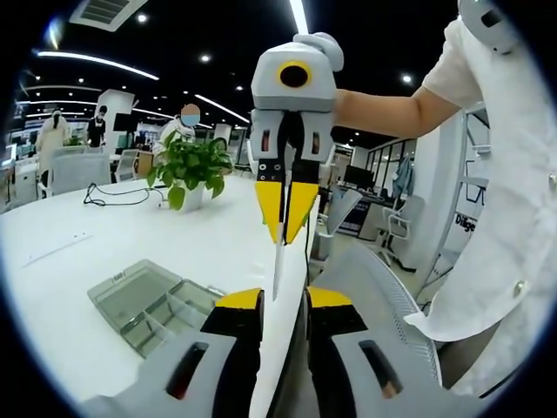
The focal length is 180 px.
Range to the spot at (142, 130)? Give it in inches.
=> 156.6 inches
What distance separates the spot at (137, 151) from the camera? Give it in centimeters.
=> 213.3 centimeters
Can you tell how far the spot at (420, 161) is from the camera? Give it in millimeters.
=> 2044 millimeters
